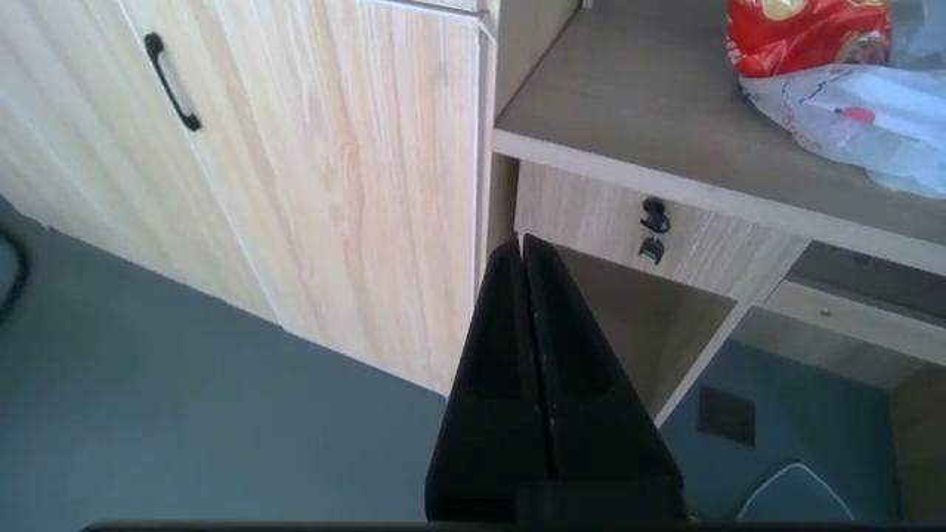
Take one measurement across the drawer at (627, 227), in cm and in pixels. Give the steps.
Real size ≈ 29.1 cm
Edge pixels: (518, 195), (784, 273)
Size in pixels = √((784 - 518)² + (273 - 195)²) = 277 px
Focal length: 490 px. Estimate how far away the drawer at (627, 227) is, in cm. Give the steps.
Distance = focal length · real size / size in pixels = 490 · 29.1 / 277 = 51.5 cm
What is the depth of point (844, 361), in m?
1.106
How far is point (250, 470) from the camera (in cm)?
105.3
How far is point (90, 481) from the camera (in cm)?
102.6
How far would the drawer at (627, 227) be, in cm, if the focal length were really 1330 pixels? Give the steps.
Distance = focal length · real size / size in pixels = 1330 · 29.1 / 277 = 139.7 cm
